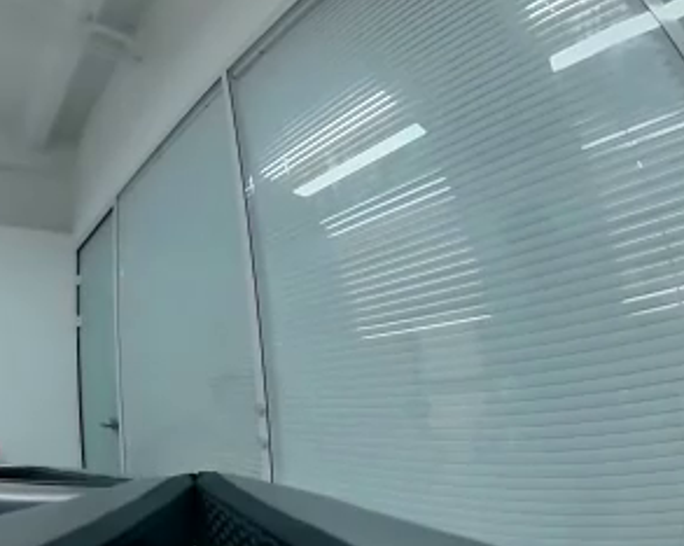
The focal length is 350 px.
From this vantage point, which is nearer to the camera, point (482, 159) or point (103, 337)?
point (482, 159)

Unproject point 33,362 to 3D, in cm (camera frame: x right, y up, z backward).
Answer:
(-226.5, -66.9, -191.1)

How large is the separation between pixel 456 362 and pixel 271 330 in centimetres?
51.8

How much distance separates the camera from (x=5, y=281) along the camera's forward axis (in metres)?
1.886

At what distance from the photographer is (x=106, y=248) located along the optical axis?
1937mm

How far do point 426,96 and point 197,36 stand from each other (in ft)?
4.148

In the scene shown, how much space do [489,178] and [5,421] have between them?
3072mm

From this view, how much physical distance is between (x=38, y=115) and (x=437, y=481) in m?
3.433

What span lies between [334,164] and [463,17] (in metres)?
0.469

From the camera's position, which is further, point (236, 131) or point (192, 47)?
point (192, 47)

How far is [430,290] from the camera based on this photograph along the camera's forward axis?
0.773 meters

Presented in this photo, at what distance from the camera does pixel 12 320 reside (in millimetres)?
1860

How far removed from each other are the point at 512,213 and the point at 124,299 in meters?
1.772

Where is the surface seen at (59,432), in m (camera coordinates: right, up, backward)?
(-2.070, -1.243, -1.927)

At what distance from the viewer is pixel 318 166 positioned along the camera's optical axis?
3.218ft

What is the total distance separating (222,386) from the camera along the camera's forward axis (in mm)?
1091

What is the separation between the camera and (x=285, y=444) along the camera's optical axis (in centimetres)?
92.7

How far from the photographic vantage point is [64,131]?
2450 millimetres

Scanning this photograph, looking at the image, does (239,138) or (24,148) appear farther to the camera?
(24,148)

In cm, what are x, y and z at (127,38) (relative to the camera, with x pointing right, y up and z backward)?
(-108.5, 139.1, -157.3)

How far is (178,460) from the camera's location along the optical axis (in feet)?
3.935

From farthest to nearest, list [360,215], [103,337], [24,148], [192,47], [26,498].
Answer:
[24,148] → [103,337] → [192,47] → [360,215] → [26,498]

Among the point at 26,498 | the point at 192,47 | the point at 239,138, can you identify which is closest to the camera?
the point at 26,498
